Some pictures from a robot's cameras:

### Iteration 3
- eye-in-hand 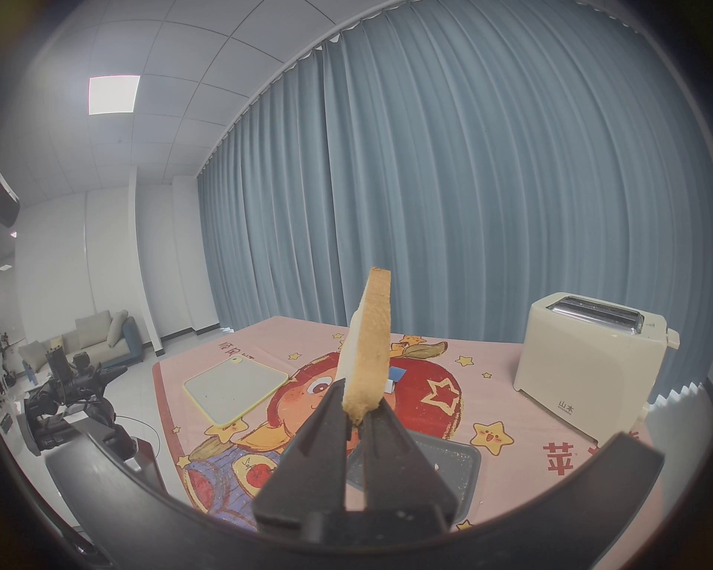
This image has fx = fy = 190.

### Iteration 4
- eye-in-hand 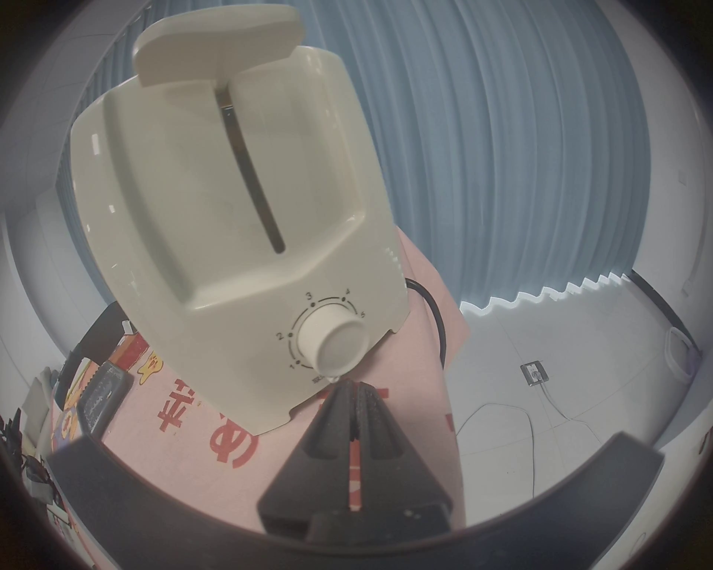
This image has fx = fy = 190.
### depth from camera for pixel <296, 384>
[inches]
3.2 inches

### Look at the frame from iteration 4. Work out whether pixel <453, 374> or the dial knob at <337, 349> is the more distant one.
pixel <453, 374>

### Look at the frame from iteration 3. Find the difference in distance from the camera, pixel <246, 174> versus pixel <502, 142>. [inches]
40.8 inches

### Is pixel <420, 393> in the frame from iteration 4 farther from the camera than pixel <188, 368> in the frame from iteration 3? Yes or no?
no

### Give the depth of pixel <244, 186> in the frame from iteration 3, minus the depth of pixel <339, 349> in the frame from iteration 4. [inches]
65.2 inches

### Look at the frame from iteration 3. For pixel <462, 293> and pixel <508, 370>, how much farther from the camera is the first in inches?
22.7 inches

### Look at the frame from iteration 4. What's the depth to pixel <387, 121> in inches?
24.5 inches

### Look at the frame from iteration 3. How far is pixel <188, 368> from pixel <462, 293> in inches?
45.3 inches

